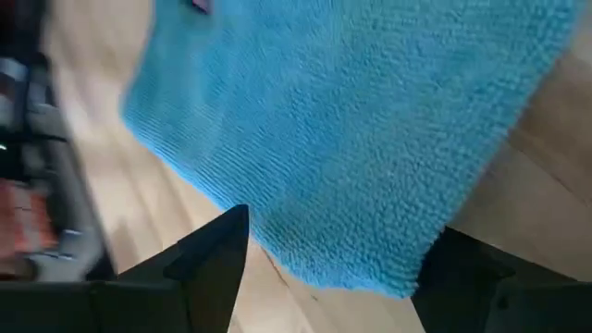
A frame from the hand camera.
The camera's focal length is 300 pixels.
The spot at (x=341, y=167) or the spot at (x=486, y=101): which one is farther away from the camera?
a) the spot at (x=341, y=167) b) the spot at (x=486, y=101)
a)
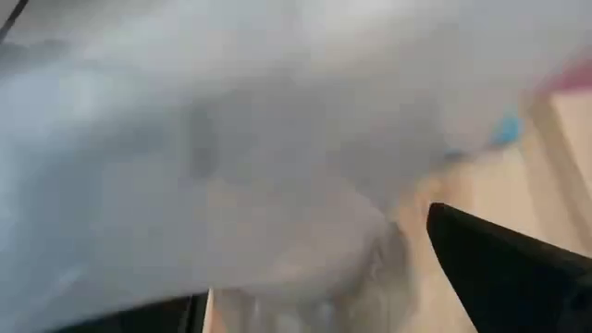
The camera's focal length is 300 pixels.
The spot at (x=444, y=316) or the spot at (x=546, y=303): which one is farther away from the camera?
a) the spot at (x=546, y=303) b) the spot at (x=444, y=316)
b)
